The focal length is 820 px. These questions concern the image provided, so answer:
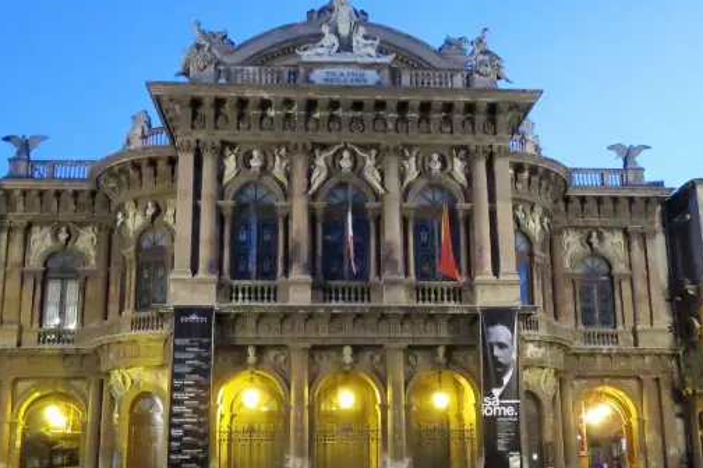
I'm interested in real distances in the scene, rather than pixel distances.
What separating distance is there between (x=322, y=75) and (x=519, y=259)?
9259mm

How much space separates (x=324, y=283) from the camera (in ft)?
79.3

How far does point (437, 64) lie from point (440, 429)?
1258 centimetres

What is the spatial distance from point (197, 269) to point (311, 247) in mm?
3478

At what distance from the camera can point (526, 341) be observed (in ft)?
88.5

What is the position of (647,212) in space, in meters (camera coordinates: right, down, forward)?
(11.53, -0.83, 32.20)

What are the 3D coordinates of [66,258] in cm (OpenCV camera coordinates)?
(-1049, 90, 3024)

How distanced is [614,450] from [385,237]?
28619 mm

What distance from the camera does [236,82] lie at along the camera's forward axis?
25.0 metres

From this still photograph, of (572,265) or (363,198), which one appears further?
(572,265)

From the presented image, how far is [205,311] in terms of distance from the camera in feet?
75.4

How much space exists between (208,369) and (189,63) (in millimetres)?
9694

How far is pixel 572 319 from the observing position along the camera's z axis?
101ft

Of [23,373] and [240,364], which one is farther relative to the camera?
[23,373]

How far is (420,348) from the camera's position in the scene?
79.1 feet

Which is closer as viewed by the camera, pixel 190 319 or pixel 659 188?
pixel 190 319

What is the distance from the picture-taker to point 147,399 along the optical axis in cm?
2616

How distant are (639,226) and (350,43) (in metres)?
13.8

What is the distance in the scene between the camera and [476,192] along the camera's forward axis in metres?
25.3

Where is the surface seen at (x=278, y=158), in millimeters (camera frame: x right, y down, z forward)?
(-2223, -2301, 25148)

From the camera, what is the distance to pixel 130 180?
93.4 ft
